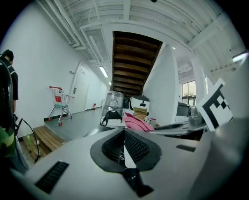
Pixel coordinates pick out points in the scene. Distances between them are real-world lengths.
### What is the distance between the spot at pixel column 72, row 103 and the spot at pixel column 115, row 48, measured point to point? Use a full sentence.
The spot at pixel column 72, row 103 and the spot at pixel column 115, row 48 sit about 2.36 m from each other.

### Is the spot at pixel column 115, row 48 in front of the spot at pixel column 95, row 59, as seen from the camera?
yep

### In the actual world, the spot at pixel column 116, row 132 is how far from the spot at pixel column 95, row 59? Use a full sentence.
Going straight from the spot at pixel column 116, row 132 to the spot at pixel column 95, row 59 covers 2.80 m.

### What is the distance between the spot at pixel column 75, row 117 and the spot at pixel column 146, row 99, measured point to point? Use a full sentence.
The actual distance between the spot at pixel column 75, row 117 and the spot at pixel column 146, row 99 is close to 2.41 m.

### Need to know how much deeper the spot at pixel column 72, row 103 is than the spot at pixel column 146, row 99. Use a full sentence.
Behind the spot at pixel column 146, row 99, at a greater camera distance, sits the spot at pixel column 72, row 103, by 0.27 m.

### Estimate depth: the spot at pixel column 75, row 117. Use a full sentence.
Measured from the camera, the spot at pixel column 75, row 117 is 1.67 m away.

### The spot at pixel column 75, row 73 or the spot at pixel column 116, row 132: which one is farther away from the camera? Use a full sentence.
In this photo, of the spot at pixel column 75, row 73 and the spot at pixel column 116, row 132, the more distant one is the spot at pixel column 75, row 73.

